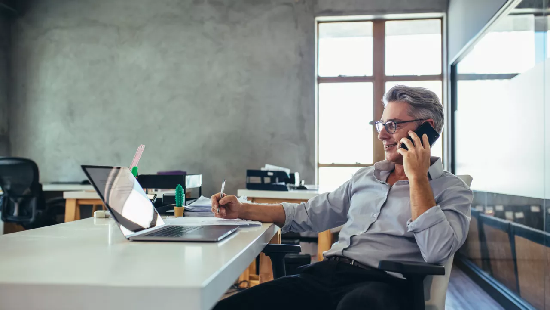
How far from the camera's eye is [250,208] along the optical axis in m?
1.38

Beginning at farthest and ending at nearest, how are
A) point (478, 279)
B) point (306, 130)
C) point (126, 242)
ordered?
1. point (306, 130)
2. point (478, 279)
3. point (126, 242)

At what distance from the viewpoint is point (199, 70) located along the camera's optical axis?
460 centimetres

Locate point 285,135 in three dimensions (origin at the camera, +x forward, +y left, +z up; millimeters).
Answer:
(4469, -115, 218)

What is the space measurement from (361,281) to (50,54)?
16.2ft

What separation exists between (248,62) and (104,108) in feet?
5.97

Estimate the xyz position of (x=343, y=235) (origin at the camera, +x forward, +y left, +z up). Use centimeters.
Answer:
(144, -25, -30)

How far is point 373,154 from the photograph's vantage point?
4.53 m

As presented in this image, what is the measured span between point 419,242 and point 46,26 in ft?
17.0

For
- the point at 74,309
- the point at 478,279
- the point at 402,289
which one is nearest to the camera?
the point at 74,309

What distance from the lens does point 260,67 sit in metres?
4.52

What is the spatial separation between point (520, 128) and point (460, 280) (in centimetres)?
154

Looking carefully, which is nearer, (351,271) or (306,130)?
(351,271)

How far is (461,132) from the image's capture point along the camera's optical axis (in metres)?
3.75

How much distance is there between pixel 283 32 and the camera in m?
4.50

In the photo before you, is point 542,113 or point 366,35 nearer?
point 542,113

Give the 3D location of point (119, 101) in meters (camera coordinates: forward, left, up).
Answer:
(4.67, 1.85, 0.63)

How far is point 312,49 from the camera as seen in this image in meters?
4.46

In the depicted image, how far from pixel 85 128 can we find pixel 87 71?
0.69 m

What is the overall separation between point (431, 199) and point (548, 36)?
1.35 meters

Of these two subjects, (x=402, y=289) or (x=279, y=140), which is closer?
(x=402, y=289)

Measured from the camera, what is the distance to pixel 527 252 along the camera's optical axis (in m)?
2.27

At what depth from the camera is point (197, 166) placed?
457 centimetres
